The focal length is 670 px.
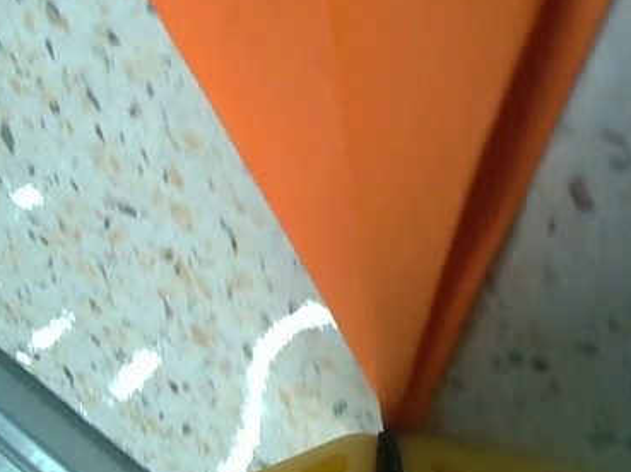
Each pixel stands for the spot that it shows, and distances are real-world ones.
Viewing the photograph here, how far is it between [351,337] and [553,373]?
26 millimetres

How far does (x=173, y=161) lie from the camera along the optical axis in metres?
0.10

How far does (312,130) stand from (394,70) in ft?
0.04

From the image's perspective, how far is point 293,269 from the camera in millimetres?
93

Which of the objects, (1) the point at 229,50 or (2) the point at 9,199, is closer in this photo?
(1) the point at 229,50

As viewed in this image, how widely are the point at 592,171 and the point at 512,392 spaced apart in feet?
0.10

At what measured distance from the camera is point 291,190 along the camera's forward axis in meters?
0.08

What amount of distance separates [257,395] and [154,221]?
0.03m

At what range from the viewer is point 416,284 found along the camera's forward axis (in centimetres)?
7.7

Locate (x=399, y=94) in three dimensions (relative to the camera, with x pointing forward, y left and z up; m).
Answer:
(0.067, -0.009, 0.014)

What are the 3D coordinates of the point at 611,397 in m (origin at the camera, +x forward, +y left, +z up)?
(0.072, -0.033, -0.018)

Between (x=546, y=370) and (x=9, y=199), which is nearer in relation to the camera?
(x=546, y=370)

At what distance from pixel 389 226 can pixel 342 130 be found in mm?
12

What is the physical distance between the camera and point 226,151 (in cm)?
9.0

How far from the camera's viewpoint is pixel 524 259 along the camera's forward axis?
0.233 feet

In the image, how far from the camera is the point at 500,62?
0.196 feet

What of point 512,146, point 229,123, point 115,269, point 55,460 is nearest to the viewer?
point 512,146

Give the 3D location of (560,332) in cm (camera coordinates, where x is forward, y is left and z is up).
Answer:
(7.3, -2.7, -1.1)

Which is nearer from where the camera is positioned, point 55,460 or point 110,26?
point 110,26

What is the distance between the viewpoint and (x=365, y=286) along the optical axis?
0.266 ft

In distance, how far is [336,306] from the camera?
87 mm

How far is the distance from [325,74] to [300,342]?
0.142ft

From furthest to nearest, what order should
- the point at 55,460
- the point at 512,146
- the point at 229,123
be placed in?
the point at 55,460 → the point at 229,123 → the point at 512,146
